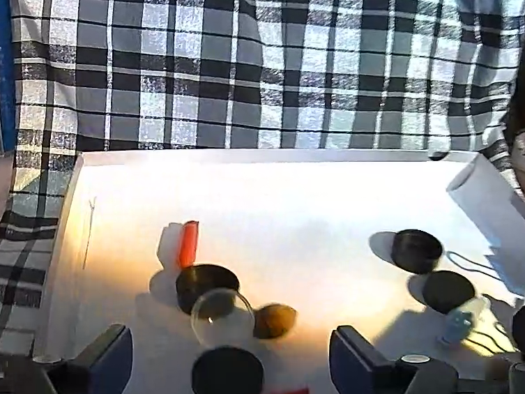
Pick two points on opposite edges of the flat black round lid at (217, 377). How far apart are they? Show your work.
True size ≈ 3.4 cm
Edges: (191, 385), (262, 364)
Apparent size = √((262 − 191)² + (385 − 364)²) = 74 px
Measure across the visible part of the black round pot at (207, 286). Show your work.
True size ≈ 3.2 cm
Edges: (176, 295), (229, 270)
Apparent size = √((229 − 176)² + (295 − 270)²) = 59 px
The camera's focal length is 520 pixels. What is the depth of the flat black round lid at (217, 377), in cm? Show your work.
Distance from the camera = focal length × true size ÷ apparent size = 520 × 3.4 ÷ 74 = 23.9 cm
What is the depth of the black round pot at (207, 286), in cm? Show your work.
Distance from the camera = focal length × true size ÷ apparent size = 520 × 3.2 ÷ 59 = 28.2 cm
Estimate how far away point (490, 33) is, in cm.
35.9
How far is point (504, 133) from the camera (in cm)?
43.0
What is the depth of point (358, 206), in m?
0.35
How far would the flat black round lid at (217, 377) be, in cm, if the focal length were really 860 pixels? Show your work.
Distance from the camera = focal length × true size ÷ apparent size = 860 × 3.4 ÷ 74 = 39.5 cm
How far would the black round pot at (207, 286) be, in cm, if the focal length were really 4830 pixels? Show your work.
Distance from the camera = focal length × true size ÷ apparent size = 4830 × 3.2 ÷ 59 = 262.0 cm
